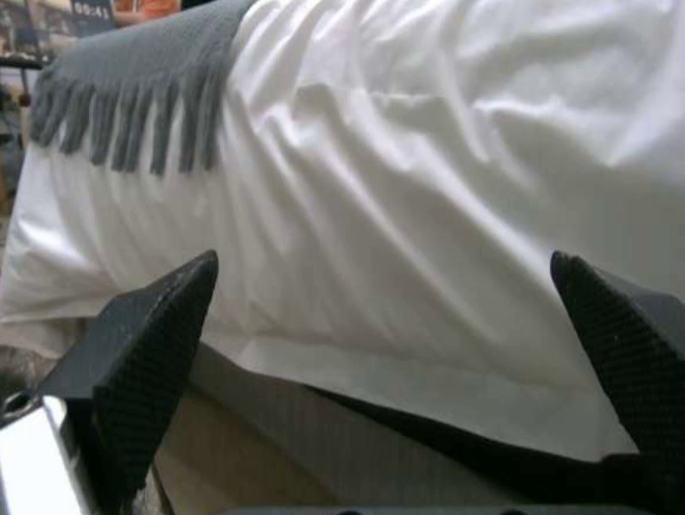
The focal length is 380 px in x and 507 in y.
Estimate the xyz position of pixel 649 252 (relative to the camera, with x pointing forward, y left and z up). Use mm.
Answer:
(226, -188, 2)

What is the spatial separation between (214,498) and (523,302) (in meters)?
0.575

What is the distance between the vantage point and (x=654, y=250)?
224 mm

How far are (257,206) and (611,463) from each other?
34.5 cm

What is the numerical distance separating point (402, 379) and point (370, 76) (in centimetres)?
19.9

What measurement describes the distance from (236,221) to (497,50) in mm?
283

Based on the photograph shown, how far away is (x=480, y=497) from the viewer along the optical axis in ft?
1.328

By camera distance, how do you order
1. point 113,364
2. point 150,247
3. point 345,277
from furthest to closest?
point 150,247 > point 345,277 > point 113,364

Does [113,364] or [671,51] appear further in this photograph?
[671,51]

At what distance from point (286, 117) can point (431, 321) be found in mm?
196

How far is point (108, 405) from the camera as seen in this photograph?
0.072 m

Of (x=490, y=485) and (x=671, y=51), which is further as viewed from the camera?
(x=490, y=485)

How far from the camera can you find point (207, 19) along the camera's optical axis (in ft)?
1.467

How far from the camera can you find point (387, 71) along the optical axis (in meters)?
0.312

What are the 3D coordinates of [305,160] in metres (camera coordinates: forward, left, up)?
(0.351, 0.034, 0.067)

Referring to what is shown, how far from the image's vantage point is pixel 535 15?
0.836 ft

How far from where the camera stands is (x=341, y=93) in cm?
33.3

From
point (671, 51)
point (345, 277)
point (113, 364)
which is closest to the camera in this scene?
point (113, 364)

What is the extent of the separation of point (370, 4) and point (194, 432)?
0.686 metres

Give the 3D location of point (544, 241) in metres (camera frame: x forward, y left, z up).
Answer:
(0.259, -0.140, 0.008)

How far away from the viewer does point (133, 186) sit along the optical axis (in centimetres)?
51.8

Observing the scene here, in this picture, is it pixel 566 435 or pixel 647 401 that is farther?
pixel 566 435

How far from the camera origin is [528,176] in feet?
0.856
